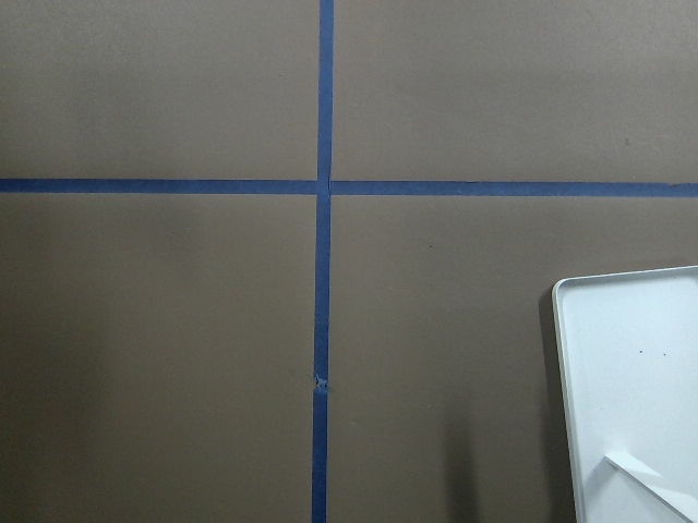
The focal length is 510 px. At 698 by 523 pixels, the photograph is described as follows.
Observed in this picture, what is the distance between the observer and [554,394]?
33.5cm

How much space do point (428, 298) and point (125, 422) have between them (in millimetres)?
221

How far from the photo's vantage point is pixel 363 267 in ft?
1.127

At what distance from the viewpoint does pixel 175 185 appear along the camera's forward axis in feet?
1.150

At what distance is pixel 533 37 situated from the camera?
0.347m

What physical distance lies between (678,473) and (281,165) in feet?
1.090

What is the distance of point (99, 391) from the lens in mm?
344

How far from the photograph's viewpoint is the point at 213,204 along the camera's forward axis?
34.9 centimetres

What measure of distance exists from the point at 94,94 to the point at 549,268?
1.104ft

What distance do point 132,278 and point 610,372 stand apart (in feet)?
1.072

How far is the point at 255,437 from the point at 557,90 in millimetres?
311

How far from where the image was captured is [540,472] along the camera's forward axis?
1.091 feet

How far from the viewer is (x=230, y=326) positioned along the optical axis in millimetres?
344

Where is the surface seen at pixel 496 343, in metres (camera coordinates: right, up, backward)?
(0.098, -0.053, -0.338)

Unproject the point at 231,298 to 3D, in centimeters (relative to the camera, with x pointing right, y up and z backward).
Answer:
(-8.0, -2.3, -34.5)

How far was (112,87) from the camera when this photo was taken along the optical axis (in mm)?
356

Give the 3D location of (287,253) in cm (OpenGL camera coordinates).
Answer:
(-4.2, 0.8, -34.6)

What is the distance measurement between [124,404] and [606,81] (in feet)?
1.293
